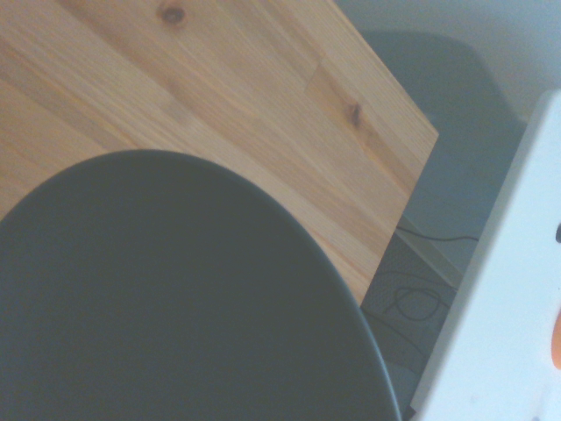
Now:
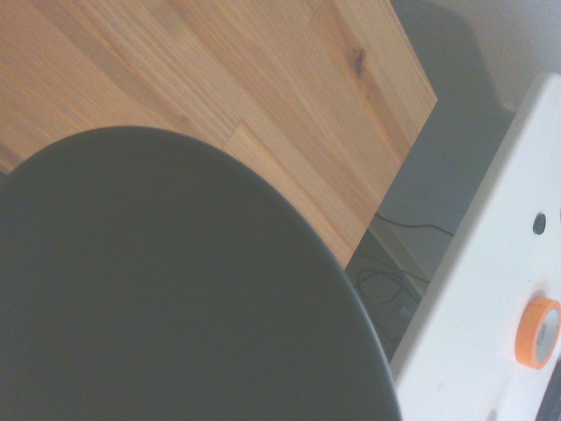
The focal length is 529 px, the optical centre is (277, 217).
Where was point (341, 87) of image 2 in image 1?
[341, 139]
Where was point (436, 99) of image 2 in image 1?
[437, 134]
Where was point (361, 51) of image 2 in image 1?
[356, 105]
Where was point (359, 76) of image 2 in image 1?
[357, 127]
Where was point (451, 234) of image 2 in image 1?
[493, 241]
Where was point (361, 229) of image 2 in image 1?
[376, 261]
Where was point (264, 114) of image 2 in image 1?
[271, 175]
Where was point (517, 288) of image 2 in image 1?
[546, 297]
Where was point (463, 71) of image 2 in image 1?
[477, 88]
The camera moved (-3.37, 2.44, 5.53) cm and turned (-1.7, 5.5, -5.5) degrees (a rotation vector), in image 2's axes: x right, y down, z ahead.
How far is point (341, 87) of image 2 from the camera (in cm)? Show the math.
Same point in image 1: (341, 139)
Lens distortion: small
With the camera's turn undone = (341, 139) rotated by (1.7, -5.5, 5.5) degrees = (298, 128)
Shift in x = 298 - 341 = -43 px
Pixels from centre = 298 - 277 = 21 px
Depth = (focal length * move right - pixels from centre * move ahead) / shift = (529 * (-3.37) - 21 * 5.53) / (-43) = (-1782.73 - 116.13) / (-43) = -1898.86 / (-43) = 44.2 cm
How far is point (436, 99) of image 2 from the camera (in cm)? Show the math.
Same point in image 1: (437, 134)
Lens distortion: small
With the camera's turn undone = (437, 134) rotated by (1.7, -5.5, 5.5) degrees = (391, 133)
Shift in x = 391 - 436 = -45 px
Pixels from centre = 391 - 277 = 114 px
Depth = (focal length * move right - pixels from centre * move ahead) / shift = (529 * (-3.37) - 114 * 5.53) / (-45) = (-1782.73 - 630.42) / (-45) = -2413.15 / (-45) = 53.6 cm
